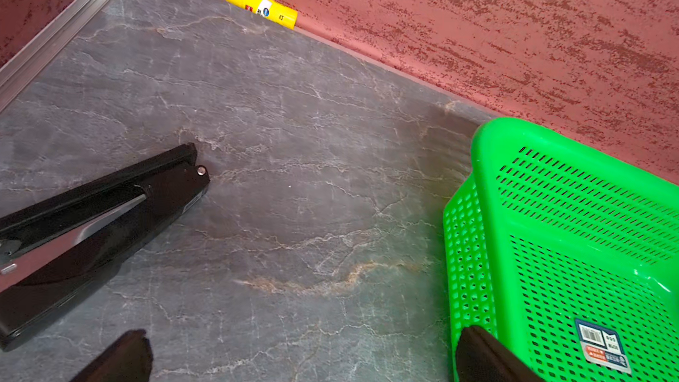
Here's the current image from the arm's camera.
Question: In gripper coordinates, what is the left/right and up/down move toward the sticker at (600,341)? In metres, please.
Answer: right by 0.291 m, down by 0.200 m

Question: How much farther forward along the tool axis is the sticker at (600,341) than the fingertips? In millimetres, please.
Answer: 143 mm

